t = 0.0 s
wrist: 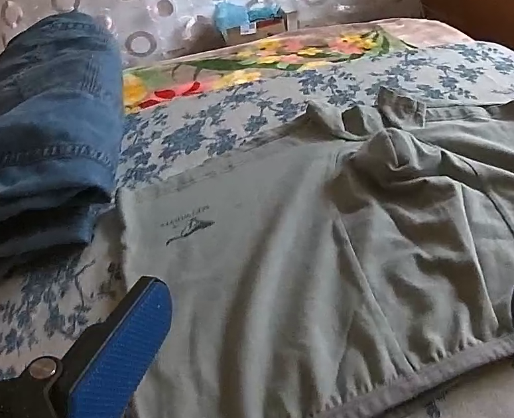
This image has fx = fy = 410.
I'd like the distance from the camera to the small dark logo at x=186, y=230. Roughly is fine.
313 millimeters
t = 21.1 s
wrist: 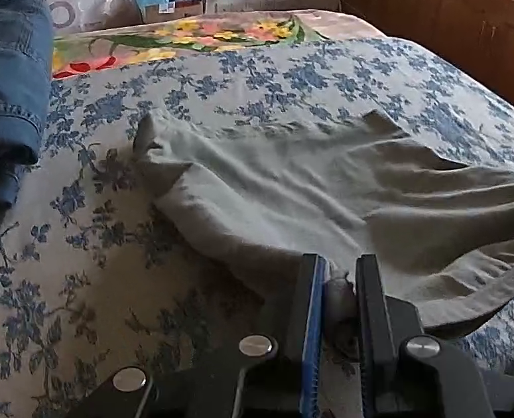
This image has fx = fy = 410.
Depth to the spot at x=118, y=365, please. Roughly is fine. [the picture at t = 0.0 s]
91 millimeters
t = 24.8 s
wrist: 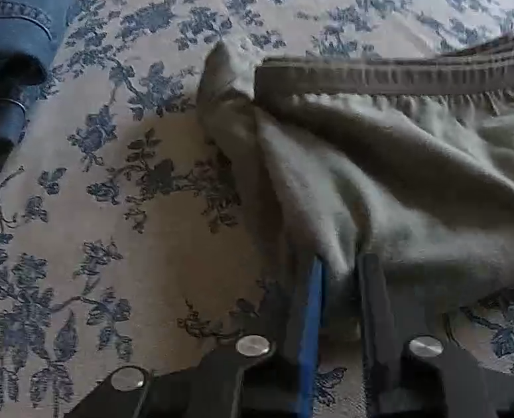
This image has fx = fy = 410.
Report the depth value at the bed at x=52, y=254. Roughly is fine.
165 millimeters
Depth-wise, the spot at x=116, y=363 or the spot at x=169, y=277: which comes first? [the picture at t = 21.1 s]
The spot at x=116, y=363
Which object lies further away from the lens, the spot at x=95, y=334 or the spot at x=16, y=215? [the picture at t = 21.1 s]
The spot at x=16, y=215
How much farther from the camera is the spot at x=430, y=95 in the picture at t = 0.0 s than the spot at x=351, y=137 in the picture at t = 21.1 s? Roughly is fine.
74 millimeters
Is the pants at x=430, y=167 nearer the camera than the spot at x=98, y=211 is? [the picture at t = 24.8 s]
Yes
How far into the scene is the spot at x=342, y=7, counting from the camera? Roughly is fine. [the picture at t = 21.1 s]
2169 millimeters
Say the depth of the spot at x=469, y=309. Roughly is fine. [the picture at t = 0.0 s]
203 millimeters
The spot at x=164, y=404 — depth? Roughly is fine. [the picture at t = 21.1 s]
71 millimeters
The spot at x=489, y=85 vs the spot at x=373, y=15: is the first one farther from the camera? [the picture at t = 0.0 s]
No
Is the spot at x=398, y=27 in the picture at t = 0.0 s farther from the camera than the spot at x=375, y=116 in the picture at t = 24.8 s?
Yes
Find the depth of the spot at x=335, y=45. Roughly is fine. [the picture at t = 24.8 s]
252 millimeters
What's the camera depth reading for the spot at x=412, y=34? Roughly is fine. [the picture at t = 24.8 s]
254 millimeters
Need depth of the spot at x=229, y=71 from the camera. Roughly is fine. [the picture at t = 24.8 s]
179 millimeters
